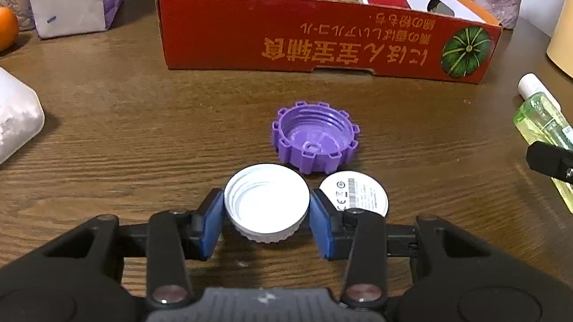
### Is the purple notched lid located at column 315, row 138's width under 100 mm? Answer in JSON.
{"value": true}

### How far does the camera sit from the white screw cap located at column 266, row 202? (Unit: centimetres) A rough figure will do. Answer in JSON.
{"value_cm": 15}

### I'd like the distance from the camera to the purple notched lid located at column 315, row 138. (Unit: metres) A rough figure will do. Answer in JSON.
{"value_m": 0.22}

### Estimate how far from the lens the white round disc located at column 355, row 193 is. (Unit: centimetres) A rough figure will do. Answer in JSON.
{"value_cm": 18}

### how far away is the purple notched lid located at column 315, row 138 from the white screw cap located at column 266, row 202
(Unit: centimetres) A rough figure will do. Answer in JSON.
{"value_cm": 8}

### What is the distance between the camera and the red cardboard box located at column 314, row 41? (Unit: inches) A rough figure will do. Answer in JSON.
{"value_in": 11}

